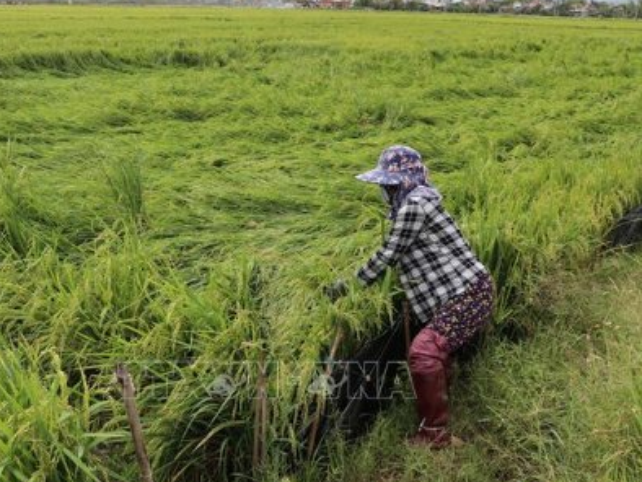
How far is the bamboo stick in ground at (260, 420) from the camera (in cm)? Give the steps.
Endpoints: (262, 361), (258, 475)
True size ~ 34.6 cm
Size in pixels = sqrt((262 - 258)**2 + (475 - 361)**2) = 114 px
Focal length ~ 660 px
Distance = focal length * true size / size in pixels = 660 * 34.6 / 114 = 200.3 cm
